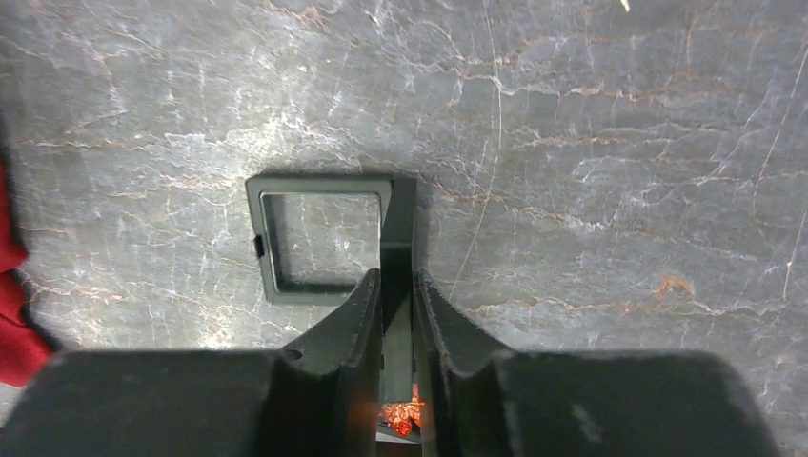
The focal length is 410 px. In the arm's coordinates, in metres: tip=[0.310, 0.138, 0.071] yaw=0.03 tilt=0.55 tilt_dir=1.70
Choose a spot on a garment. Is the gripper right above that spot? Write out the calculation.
Garment: at (24, 347)
Going straight down, the gripper lands at: (397, 276)
Offset right in the image: about -0.229 m
Offset up in the image: about -0.081 m
Image right, in the arm's axes = (cos(yaw), sin(yaw)) = (cos(0.03), sin(0.03)) = (1.000, 0.030)
Image up, in the arm's axes = (-sin(yaw), cos(yaw)) = (-0.030, 1.000)
Move = offset right * image right + offset up * image up = -0.229 * (1.000, 0.030) + (-0.081) * (-0.030, 1.000) = (-0.227, -0.088) m
Target = tip + move = (0.310, 0.138) + (-0.227, -0.088) = (0.083, 0.050) m
Distance to move = sqrt((-0.227)^2 + (-0.088)^2) = 0.243 m
Lined up (within 0.02 m)? 0.243 >= 0.02, so no
